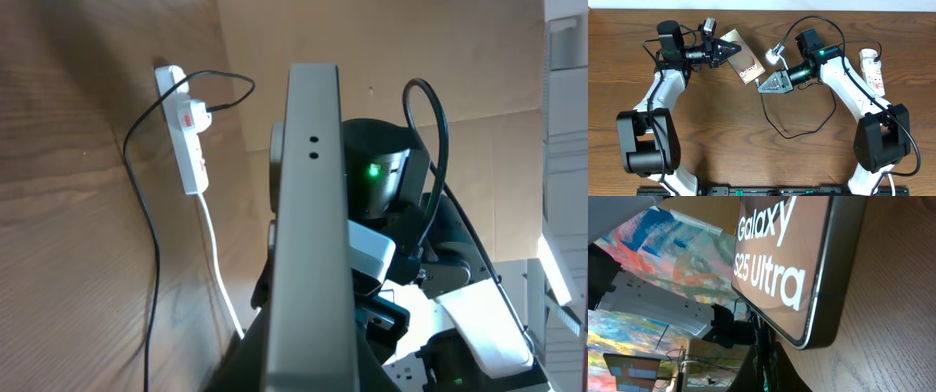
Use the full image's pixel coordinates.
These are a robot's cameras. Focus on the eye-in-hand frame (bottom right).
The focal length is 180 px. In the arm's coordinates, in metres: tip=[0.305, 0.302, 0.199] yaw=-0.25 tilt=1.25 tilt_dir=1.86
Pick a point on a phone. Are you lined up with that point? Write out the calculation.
Phone: at (789, 261)
Spot straight below the gripper: (922, 378)
Gap right in the picture: about 0.057 m, after correcting for the viewing angle (in raw pixels, the point is left of the landing spot)
Gap up in the picture: about 0.014 m
Picture right, in the arm's axes = (cos(yaw), sin(yaw)) = (cos(-0.25), sin(-0.25)) = (0.969, -0.247)
Picture up, in the arm's axes = (-sin(yaw), cos(yaw)) = (0.247, 0.969)
Move = gap right * picture right + gap up * picture up = 0.057 * (0.969, -0.247) + 0.014 * (0.247, 0.969) = (0.059, -0.001) m
New position = tip + move = (0.305, 0.302) + (0.059, -0.001) = (0.364, 0.301) m
Distance to move = sqrt(0.059^2 + (-0.001)^2) = 0.059 m
Lined up (within 0.02 m)? 0.059 >= 0.02, so no
